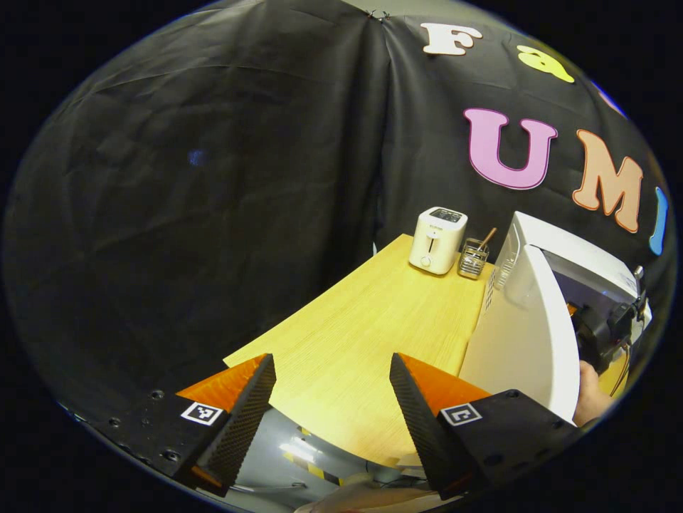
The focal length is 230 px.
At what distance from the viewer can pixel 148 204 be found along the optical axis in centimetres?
28.7

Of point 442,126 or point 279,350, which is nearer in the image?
point 279,350

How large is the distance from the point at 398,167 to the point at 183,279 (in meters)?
0.805

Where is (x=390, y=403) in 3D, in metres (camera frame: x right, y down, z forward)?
(0.077, 0.249, 0.269)

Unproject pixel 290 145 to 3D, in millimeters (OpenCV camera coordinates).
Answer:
(-123, -312, 493)

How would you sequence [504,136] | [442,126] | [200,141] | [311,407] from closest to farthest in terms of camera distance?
[311,407], [200,141], [504,136], [442,126]

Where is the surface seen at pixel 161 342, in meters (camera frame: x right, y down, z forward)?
(-0.392, 0.212, 0.348)

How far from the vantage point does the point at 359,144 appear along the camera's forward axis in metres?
0.719

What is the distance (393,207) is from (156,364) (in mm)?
961

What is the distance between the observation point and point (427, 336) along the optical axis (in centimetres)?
40.4

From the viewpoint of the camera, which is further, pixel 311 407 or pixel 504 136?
pixel 504 136

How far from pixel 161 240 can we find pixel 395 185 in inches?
30.89

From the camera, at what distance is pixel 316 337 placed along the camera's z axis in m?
0.383

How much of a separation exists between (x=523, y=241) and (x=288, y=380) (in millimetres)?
459

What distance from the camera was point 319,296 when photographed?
0.489 metres

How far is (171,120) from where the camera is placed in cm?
25.7

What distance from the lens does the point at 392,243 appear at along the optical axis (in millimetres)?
789

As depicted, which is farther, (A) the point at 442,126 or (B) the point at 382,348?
(A) the point at 442,126

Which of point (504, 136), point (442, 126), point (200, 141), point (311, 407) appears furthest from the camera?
point (442, 126)

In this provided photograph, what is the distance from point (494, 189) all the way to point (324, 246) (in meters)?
0.616

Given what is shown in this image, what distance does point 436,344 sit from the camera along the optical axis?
1.259 feet

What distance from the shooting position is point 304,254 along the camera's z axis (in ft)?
2.061

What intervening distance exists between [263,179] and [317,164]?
0.176m
